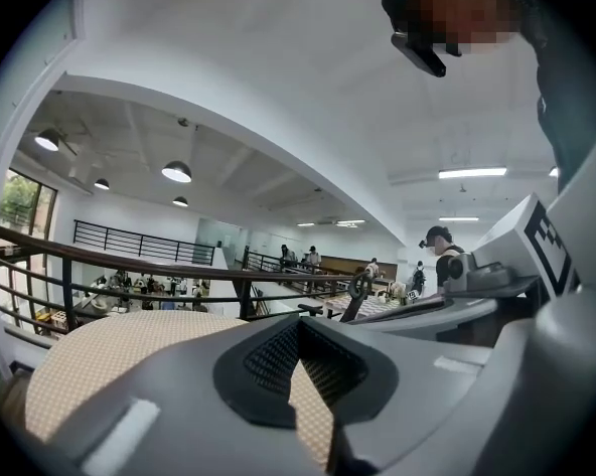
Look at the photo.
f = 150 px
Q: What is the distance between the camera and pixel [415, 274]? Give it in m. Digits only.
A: 4.28
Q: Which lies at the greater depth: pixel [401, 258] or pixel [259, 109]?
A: pixel [401, 258]
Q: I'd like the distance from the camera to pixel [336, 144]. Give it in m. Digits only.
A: 2.22
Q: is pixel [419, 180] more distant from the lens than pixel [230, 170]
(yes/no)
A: no
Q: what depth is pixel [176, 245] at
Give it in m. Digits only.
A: 5.66
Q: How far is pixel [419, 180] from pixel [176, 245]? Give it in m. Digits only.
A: 9.25
